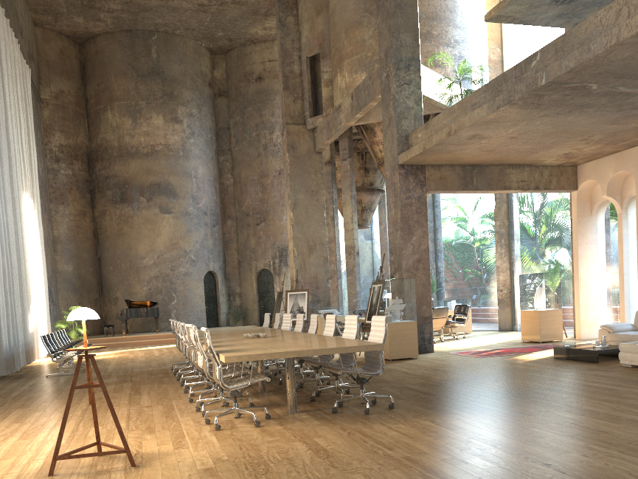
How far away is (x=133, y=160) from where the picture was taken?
998 inches

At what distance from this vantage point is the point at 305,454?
5.04 m

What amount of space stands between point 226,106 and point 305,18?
8804 millimetres

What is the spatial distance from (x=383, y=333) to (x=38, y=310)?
13.5 metres

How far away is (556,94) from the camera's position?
9.22 meters

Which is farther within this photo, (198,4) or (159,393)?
(198,4)

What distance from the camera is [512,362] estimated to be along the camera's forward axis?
10.6 meters

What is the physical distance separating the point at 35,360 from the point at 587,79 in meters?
14.1

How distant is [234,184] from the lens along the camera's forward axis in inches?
1105

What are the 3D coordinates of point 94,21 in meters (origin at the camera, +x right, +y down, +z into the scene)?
(-7.96, -7.65, 24.88)

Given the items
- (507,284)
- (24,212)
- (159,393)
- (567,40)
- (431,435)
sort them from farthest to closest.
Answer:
(507,284), (24,212), (159,393), (567,40), (431,435)

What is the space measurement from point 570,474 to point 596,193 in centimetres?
1165

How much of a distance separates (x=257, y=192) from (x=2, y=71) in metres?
12.2

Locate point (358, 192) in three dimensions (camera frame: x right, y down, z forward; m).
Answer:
(1.33, -1.56, 22.41)

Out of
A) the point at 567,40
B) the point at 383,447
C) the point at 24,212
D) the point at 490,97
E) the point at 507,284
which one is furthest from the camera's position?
the point at 507,284

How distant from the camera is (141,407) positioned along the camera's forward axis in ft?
26.4

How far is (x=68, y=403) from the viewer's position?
5.02 m

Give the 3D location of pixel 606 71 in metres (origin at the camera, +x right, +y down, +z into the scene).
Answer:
(3.56, -2.06, 8.35)

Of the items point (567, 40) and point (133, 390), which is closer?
point (567, 40)

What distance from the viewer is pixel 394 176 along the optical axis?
13564mm

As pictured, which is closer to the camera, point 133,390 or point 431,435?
point 431,435

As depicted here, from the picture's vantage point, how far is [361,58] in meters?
17.4

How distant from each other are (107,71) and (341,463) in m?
23.9
